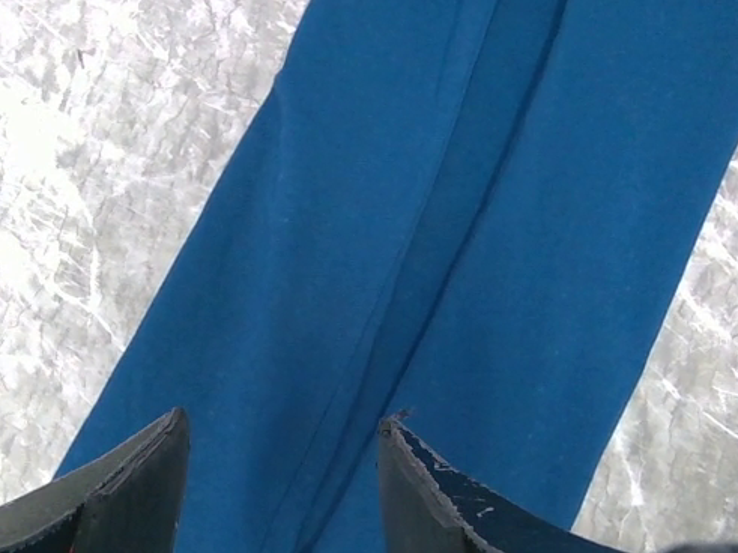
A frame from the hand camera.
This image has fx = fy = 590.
Give the lateral move that would center the gripper on the blue t-shirt at pixel [472, 223].
a) left by 82 mm
b) right by 82 mm
Answer: b
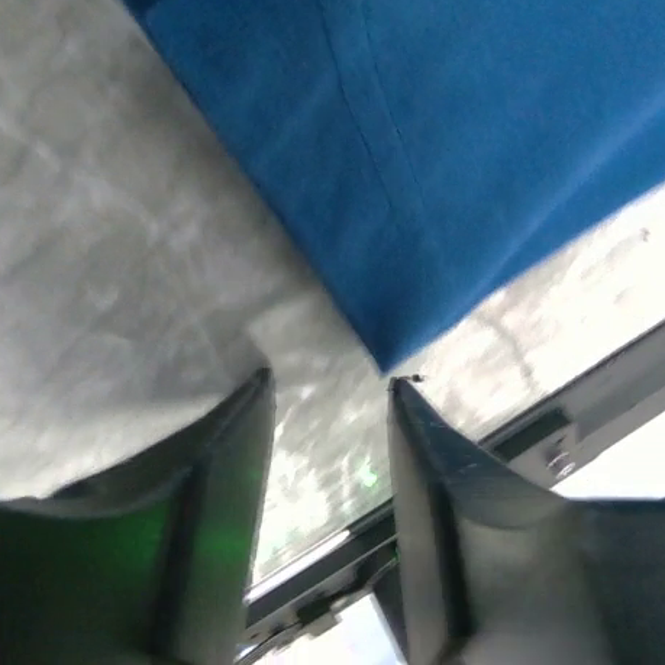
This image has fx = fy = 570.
Give the lateral move that would center the gripper on the deep blue t-shirt at pixel [471, 115].
a) left by 29 mm
b) right by 29 mm
Answer: b
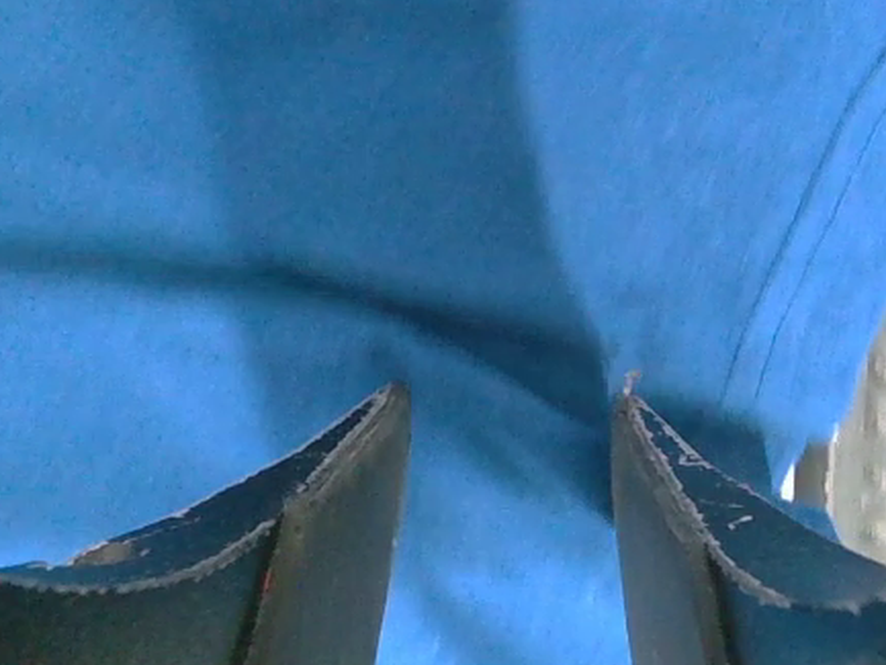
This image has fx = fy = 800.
Give the lateral move that would center the gripper on the blue cloth at pixel [400, 68].
Answer: left by 18 mm
